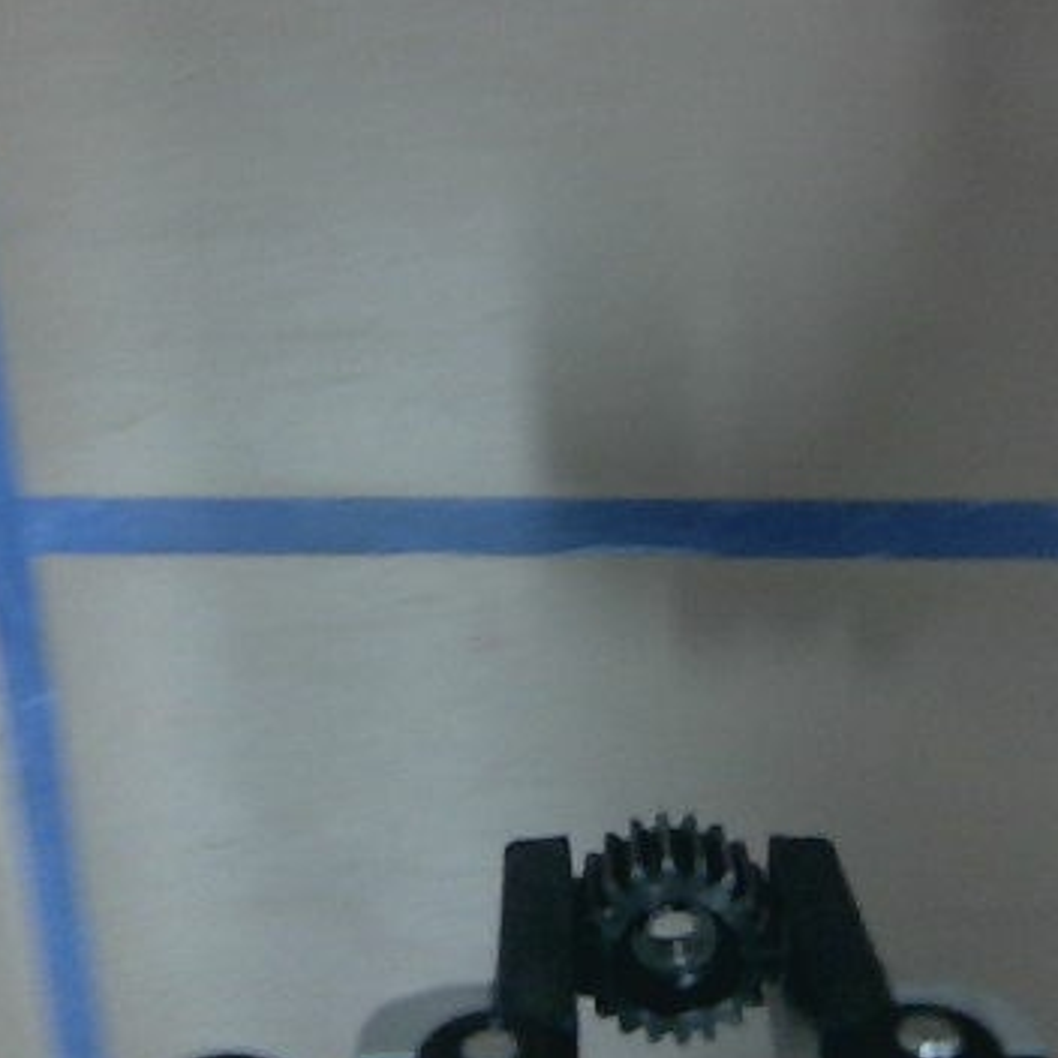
Edge to edge, the small dark gear spans 1.9 cm.
